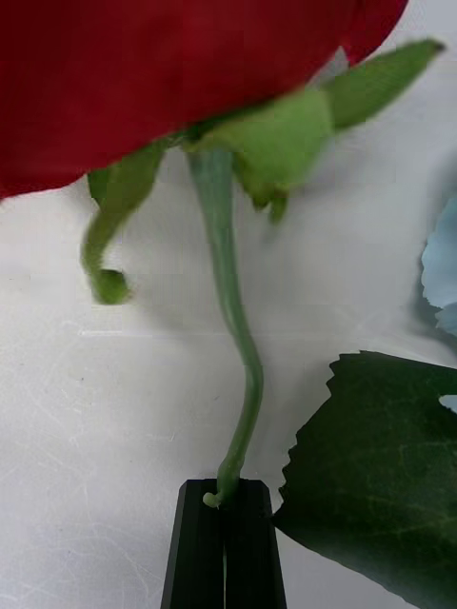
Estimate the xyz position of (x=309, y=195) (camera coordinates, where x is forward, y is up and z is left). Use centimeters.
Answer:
(9.8, 2.9, -2.2)

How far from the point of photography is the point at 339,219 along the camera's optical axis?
0.323ft

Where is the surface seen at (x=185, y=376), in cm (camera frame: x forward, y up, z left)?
(10.8, -2.1, 1.2)

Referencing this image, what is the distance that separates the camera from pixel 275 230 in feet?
0.327

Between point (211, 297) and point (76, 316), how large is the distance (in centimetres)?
3.9

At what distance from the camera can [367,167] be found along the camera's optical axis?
0.096 meters

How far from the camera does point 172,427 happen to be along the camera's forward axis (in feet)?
0.363

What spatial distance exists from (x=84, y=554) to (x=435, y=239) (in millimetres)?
144

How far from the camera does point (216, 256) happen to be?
10.1cm

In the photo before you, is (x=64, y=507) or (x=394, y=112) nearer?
(x=394, y=112)

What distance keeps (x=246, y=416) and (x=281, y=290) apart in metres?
0.039

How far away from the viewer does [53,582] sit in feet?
0.400

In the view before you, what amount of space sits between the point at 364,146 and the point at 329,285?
0.121 feet

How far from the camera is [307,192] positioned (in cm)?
9.8

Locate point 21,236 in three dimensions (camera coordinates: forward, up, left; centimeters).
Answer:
(10.1, 1.9, 5.6)

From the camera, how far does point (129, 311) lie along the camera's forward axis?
0.343ft

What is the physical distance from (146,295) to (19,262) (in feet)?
0.119

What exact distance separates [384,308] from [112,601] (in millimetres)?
129

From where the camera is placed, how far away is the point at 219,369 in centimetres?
10.7
